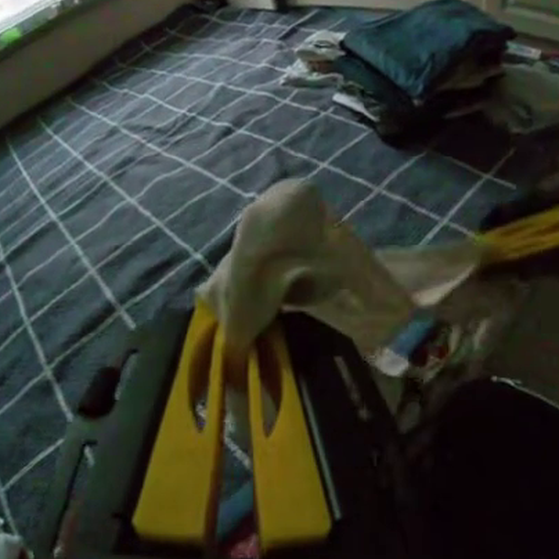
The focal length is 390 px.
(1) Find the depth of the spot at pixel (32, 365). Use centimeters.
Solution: 72.4 cm.
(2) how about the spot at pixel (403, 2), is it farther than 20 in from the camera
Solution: Yes.
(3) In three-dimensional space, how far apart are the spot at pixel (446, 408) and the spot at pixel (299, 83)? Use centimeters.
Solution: 115.8 cm.
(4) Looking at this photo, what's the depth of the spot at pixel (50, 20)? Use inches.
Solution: 64.4 in.
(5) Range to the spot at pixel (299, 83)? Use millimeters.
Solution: 1281 mm.
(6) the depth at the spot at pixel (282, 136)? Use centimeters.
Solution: 110.1 cm.
